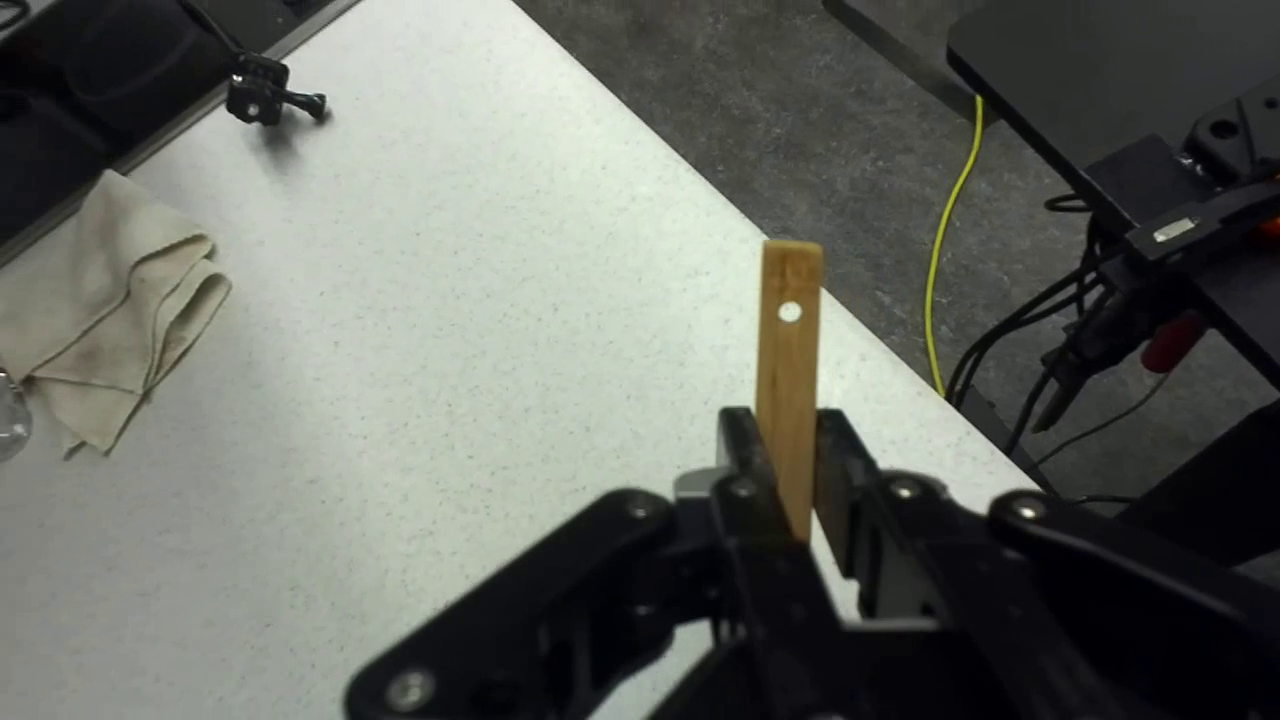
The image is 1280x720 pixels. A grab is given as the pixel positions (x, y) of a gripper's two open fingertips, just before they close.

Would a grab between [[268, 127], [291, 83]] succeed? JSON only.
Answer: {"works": false, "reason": "too_narrow"}

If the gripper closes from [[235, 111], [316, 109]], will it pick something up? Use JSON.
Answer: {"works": true}

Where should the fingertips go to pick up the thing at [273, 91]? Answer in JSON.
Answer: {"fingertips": [[258, 143], [300, 68]]}

